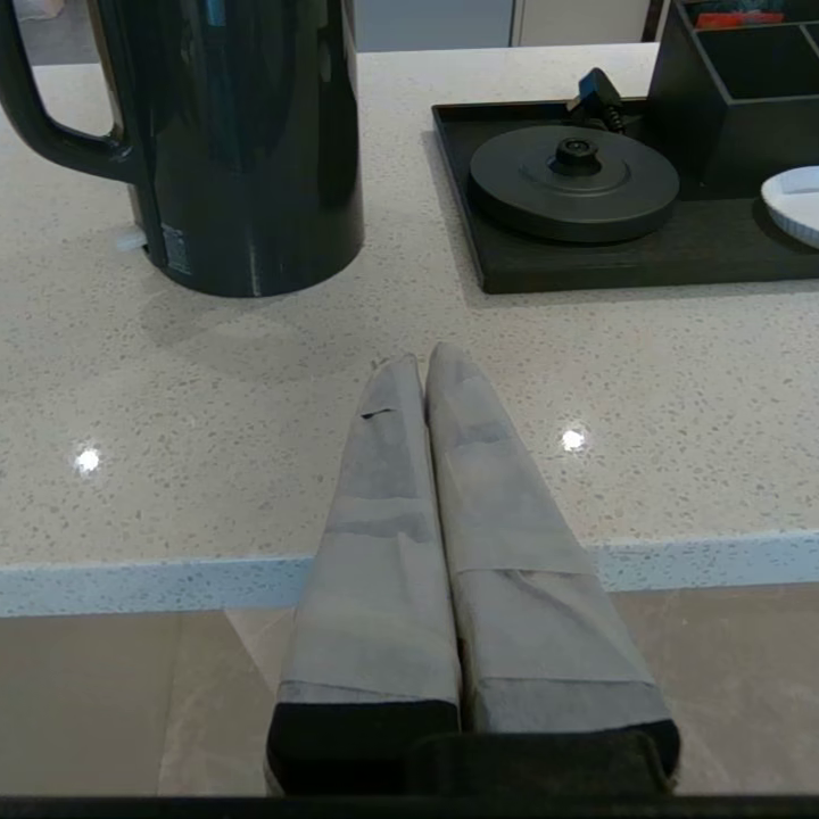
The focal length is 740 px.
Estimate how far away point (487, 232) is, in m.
0.479
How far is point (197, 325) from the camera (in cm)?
42.4
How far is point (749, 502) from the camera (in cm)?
32.7
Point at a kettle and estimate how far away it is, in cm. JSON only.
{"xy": [240, 137], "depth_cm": 36.4}
